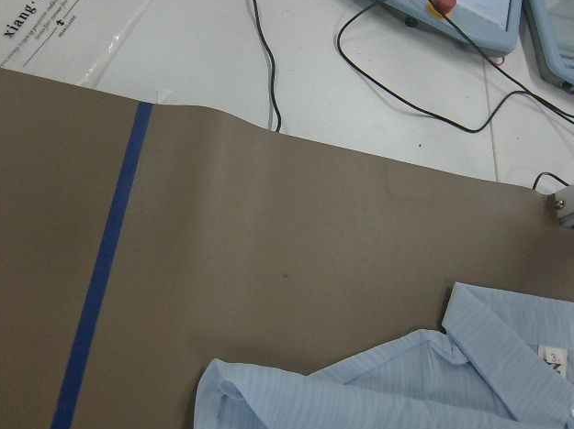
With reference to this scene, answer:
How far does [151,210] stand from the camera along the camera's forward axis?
0.290m

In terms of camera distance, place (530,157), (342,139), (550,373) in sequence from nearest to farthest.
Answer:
(550,373) → (342,139) → (530,157)

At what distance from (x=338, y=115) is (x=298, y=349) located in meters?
0.300

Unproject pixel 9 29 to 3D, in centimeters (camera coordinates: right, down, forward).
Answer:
(-26.9, -18.0, 41.4)

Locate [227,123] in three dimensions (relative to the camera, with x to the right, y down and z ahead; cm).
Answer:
(-4.6, -7.0, 32.8)

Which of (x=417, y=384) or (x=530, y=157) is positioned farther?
(x=530, y=157)

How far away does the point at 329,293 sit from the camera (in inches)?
11.98

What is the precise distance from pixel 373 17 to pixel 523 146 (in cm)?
26.3

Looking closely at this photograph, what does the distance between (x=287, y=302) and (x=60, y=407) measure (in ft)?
0.480

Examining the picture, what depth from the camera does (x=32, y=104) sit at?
29.5 centimetres

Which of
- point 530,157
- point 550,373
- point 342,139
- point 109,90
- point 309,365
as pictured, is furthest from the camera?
point 530,157

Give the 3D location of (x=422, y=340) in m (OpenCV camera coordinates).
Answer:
(0.098, 0.091, 0.308)

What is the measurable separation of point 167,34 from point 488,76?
431mm

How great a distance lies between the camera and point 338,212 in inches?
13.02

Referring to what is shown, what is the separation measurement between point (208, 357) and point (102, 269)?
0.086m

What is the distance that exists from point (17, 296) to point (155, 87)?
0.855 feet

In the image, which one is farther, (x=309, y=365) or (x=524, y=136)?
(x=524, y=136)

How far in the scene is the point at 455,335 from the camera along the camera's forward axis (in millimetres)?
313

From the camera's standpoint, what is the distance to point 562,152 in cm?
58.2

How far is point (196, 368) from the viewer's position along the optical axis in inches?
10.34

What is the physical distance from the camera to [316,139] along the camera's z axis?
1.561 ft

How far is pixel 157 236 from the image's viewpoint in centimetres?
28.5
